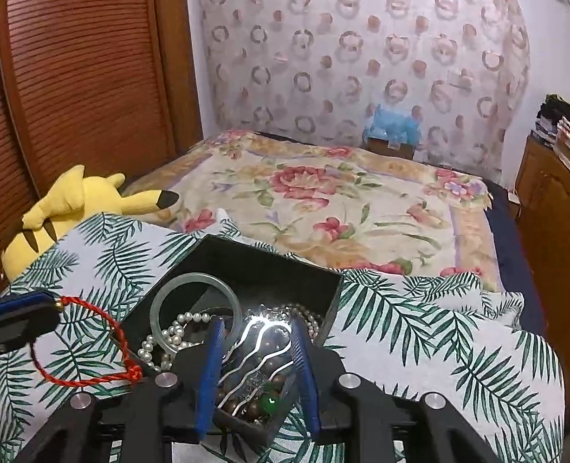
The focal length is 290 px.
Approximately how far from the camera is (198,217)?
86.9 cm

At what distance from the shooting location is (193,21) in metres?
1.73

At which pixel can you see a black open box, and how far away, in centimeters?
(259, 263), 23.8 centimeters

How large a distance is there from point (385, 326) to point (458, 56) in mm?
1905

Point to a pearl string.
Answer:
(170, 336)

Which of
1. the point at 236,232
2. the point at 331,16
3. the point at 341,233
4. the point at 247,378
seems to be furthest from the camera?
the point at 331,16

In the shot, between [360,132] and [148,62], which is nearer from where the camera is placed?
[148,62]

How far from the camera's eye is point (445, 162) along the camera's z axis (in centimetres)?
171.1

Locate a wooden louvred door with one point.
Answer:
[27,82]

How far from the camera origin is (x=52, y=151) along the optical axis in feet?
2.32

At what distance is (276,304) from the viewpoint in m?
0.25

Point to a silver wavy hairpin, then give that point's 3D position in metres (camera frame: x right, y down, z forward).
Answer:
[254, 351], at (-0.022, 0.093, 0.207)

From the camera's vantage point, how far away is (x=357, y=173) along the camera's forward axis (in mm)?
1134

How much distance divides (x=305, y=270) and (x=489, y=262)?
0.78 metres

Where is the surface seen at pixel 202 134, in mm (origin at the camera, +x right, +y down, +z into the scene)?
(-702, -859, 2324)

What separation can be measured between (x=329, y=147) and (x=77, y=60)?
1.16m

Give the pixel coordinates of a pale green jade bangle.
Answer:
(171, 289)

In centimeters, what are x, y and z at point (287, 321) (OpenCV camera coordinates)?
(0.2, 7.1, 21.9)

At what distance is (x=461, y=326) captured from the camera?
0.745ft

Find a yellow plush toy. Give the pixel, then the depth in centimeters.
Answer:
(73, 208), 56.2 centimeters

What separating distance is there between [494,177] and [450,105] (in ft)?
1.90

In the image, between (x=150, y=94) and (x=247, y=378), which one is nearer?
(x=247, y=378)

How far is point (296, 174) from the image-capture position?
3.726 feet
